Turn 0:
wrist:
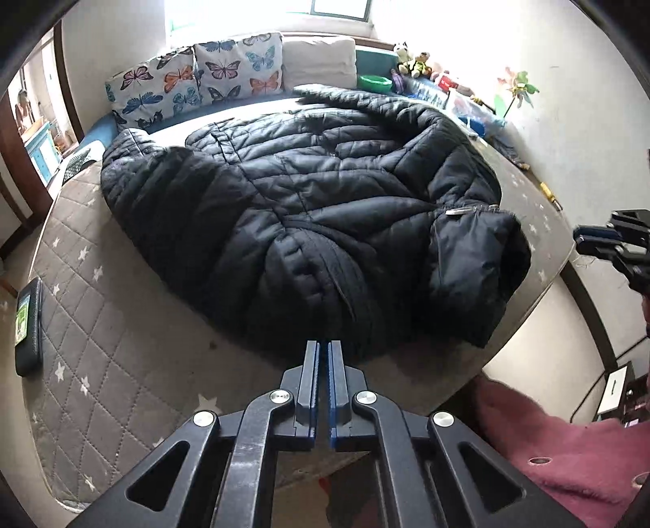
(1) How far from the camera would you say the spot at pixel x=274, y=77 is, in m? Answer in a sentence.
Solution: The distance between the lens and the spot at pixel x=274, y=77 is 1.381 m.
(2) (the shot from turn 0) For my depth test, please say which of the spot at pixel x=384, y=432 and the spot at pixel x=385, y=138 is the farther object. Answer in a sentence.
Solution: Of the spot at pixel x=384, y=432 and the spot at pixel x=385, y=138, the one with the larger depth is the spot at pixel x=385, y=138.
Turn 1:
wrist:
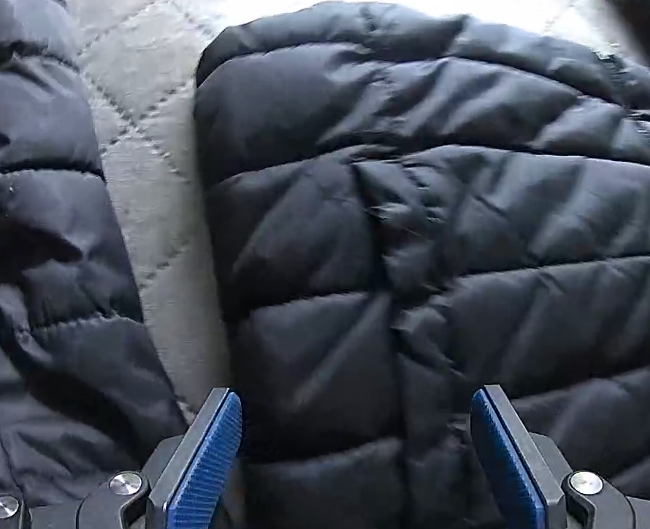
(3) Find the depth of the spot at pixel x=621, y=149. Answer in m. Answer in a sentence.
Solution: From the viewpoint of this photo, the spot at pixel x=621, y=149 is 0.190 m away.
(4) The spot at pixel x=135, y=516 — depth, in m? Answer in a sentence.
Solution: From the viewpoint of this photo, the spot at pixel x=135, y=516 is 0.068 m away.
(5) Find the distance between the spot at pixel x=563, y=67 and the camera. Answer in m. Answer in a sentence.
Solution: The estimated depth of the spot at pixel x=563, y=67 from the camera is 0.207 m.
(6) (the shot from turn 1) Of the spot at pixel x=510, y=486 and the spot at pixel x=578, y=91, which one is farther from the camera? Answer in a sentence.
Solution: Checking the spot at pixel x=578, y=91 against the spot at pixel x=510, y=486, the farther from the camera turns out to be the spot at pixel x=578, y=91.
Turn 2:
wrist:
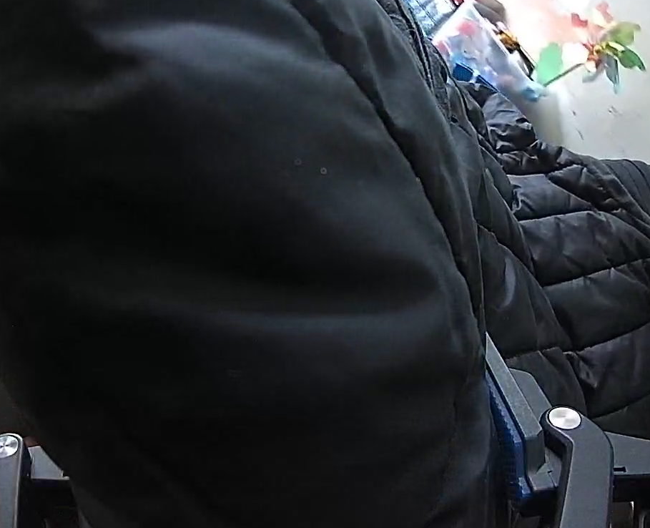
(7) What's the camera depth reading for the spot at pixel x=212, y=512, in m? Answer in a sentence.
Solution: The spot at pixel x=212, y=512 appears at a camera distance of 0.060 m.
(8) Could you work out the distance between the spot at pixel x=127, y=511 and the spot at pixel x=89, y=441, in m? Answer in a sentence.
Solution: The distance from the spot at pixel x=127, y=511 to the spot at pixel x=89, y=441 is 0.013 m.
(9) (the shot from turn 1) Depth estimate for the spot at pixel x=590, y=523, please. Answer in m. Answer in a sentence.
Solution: The z-distance from the camera to the spot at pixel x=590, y=523 is 0.056 m.
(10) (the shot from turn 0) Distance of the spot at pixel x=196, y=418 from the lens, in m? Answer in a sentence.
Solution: The estimated depth of the spot at pixel x=196, y=418 from the camera is 0.063 m.
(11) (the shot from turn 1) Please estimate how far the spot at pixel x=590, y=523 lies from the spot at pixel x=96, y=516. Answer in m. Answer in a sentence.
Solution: The 3D distance between the spot at pixel x=590, y=523 and the spot at pixel x=96, y=516 comes to 0.085 m.
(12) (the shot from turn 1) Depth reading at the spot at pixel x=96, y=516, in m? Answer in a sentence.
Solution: In camera coordinates, the spot at pixel x=96, y=516 has a depth of 0.062 m.
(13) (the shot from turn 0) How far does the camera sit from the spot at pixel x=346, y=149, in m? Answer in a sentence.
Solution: The distance from the camera to the spot at pixel x=346, y=149 is 0.357 m.
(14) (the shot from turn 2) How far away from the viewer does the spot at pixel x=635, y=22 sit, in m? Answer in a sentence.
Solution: The estimated depth of the spot at pixel x=635, y=22 from the camera is 1.316 m.
